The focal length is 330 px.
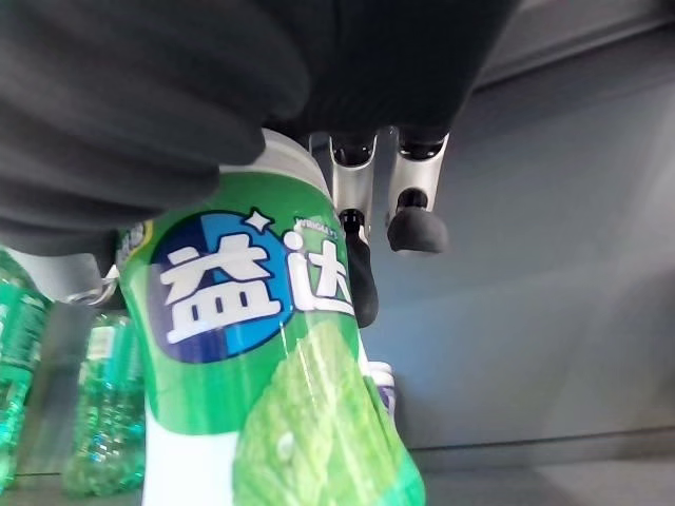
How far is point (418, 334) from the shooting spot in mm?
336

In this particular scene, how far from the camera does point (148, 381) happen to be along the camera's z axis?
79mm

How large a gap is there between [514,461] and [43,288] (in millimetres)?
332

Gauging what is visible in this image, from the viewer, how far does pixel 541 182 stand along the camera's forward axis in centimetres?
33.9

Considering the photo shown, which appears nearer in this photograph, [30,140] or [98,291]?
[30,140]

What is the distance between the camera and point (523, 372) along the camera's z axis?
0.969 ft

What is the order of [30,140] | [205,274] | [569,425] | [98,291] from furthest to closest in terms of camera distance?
[569,425] > [98,291] > [205,274] > [30,140]

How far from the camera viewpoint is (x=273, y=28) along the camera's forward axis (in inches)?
1.90

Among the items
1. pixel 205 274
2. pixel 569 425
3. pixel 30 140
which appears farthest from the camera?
pixel 569 425

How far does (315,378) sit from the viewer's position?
0.072 metres

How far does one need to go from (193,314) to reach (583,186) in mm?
390

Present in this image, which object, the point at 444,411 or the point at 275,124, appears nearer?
the point at 275,124

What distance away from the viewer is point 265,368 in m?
0.070

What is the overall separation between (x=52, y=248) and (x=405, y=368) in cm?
30.7

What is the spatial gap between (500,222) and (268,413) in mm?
343

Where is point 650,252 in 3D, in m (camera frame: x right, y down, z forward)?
(0.282, -0.015, 0.282)

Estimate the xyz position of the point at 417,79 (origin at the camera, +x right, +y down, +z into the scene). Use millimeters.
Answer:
(20, -40, 71)

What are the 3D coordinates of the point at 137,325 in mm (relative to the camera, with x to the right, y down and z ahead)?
(-44, 13, 80)

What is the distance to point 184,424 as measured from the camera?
70 millimetres

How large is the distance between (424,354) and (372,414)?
0.879 ft

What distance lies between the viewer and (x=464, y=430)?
29.4cm

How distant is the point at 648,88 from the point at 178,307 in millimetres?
479

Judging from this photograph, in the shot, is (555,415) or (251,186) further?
(555,415)
